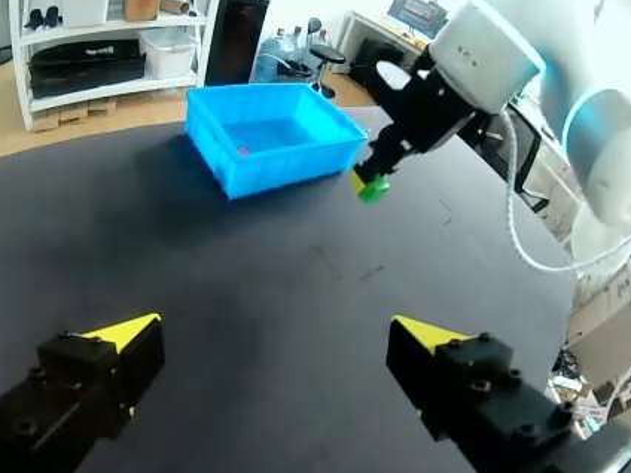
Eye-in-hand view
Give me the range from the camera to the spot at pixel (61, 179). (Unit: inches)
Looks like 11.7 inches.
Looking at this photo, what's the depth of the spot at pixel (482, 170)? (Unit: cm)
It's 75.2 centimetres away.
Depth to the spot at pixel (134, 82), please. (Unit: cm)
Roughly 143.0 centimetres from the viewpoint.
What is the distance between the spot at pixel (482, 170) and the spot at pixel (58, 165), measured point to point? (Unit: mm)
About 918 millimetres.
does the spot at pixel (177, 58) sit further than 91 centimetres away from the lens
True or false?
true
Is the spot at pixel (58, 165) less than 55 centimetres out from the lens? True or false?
true
